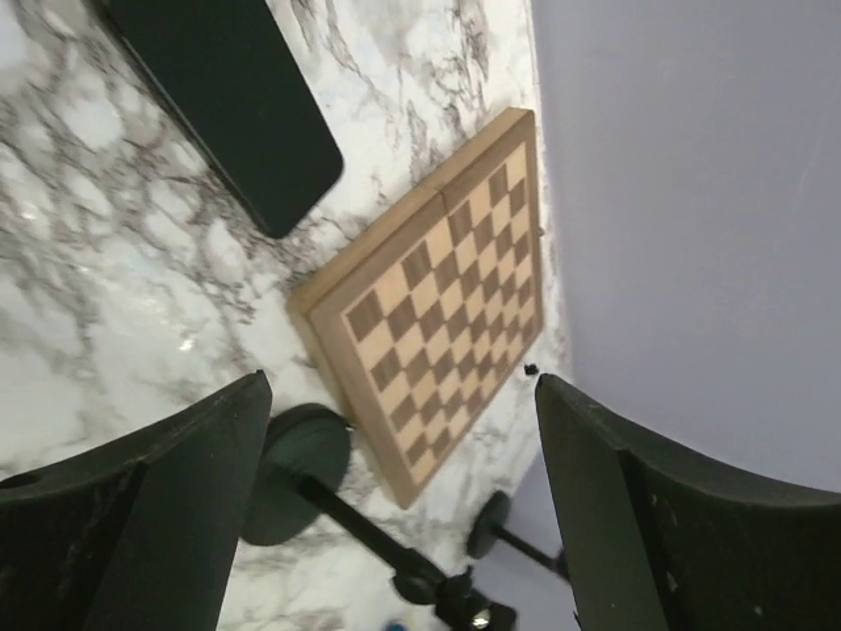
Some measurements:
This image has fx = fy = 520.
Prompt: Measure the gap from the fingertips to the black phone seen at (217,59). Answer in centimetres. Answer in a sentence.
Response: The black phone is located 19.5 centimeters from the end effector's fingertips.

Prompt: How distant is the chessboard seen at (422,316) from the gripper fingertips? Answer in centimetres. Answer in a sentence.
Response: Right now, the chessboard is 27.4 centimeters from the gripper tips.

